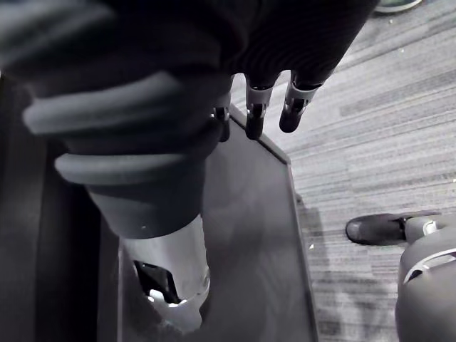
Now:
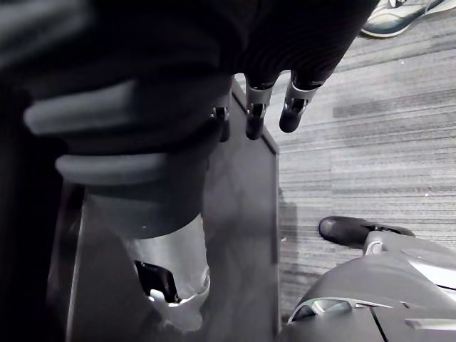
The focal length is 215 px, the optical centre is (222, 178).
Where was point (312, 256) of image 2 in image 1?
[344, 261]
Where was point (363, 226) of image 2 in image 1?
[392, 221]
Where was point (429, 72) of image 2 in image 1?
[432, 55]
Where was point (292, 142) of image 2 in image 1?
[303, 147]
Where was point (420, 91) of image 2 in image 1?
[426, 76]
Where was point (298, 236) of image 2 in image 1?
[325, 241]
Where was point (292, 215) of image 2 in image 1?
[315, 221]
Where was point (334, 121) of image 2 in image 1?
[342, 120]
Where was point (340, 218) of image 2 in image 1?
[367, 217]
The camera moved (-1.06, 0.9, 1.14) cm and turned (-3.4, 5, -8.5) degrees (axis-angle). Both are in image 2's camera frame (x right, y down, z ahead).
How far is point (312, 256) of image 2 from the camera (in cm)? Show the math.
Match in image 1: (344, 261)
Lens distortion: small
With the camera's turn undone = (344, 261) rotated by (3.4, -5, 8.5) degrees = (306, 258)
Disparity in x = 306 - 312 = -6 px, too small to triangulate
Estimated depth ≈ 55.2 cm
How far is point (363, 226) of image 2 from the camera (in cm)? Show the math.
Match in image 1: (392, 221)
Lens distortion: small
With the camera's turn undone = (392, 221) rotated by (3.4, -5, 8.5) degrees = (355, 227)
Disparity in x = 355 - 363 = -8 px, too small to triangulate
Estimated depth ≈ 50.0 cm
